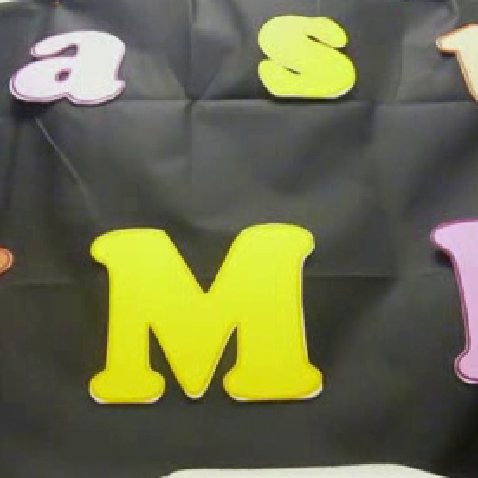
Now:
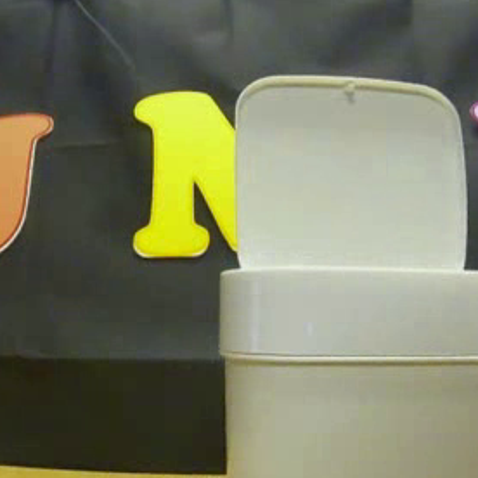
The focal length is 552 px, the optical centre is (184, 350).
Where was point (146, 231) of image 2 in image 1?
[102, 376]
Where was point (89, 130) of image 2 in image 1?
[47, 267]
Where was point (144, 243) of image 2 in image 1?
[100, 388]
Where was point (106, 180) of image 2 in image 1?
[64, 322]
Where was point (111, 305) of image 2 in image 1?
[67, 449]
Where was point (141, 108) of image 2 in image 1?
[98, 246]
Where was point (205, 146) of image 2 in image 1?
[160, 289]
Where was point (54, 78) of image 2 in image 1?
[14, 206]
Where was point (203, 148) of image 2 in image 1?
[159, 291]
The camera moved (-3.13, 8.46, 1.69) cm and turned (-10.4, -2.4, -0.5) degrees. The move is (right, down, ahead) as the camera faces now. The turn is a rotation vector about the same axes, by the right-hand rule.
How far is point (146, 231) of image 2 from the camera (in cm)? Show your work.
Same point in image 1: (102, 376)
Lens distortion: too large to triangulate
Depth: about 78.5 cm
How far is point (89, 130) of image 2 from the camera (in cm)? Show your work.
Same point in image 1: (47, 267)
Lens distortion: too large to triangulate
Depth: about 79.3 cm
